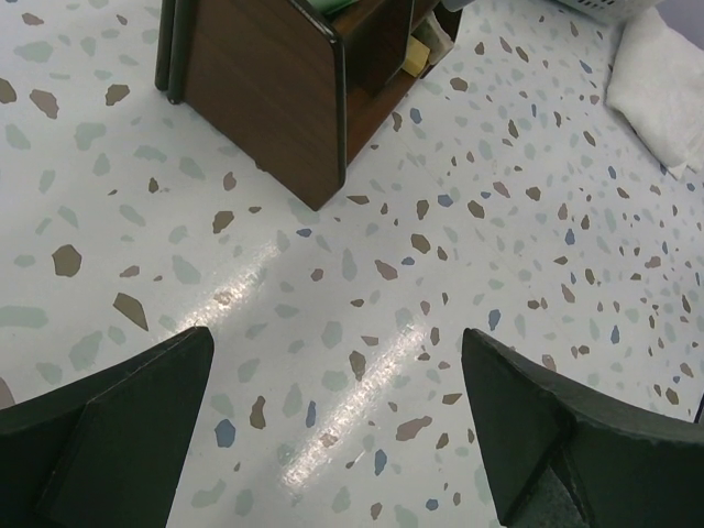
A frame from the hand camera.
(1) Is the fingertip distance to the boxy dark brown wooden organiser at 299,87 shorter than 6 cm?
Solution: No
